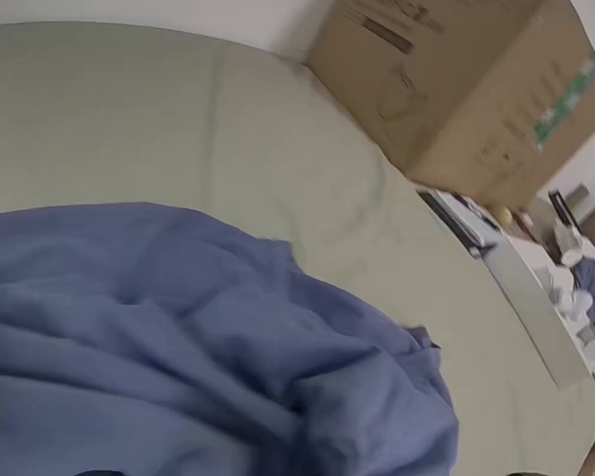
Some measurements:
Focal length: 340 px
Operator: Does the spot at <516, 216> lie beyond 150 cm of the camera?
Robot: no
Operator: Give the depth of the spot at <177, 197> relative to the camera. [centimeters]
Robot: 32.7 cm
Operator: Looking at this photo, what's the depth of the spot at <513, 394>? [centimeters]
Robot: 34.3 cm
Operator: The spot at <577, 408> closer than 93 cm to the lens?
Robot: yes
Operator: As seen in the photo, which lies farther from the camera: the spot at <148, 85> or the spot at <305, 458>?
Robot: the spot at <148, 85>
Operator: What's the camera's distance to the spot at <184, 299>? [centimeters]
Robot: 23.4 cm
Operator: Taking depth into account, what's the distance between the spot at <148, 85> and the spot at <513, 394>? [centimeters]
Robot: 67.9 cm
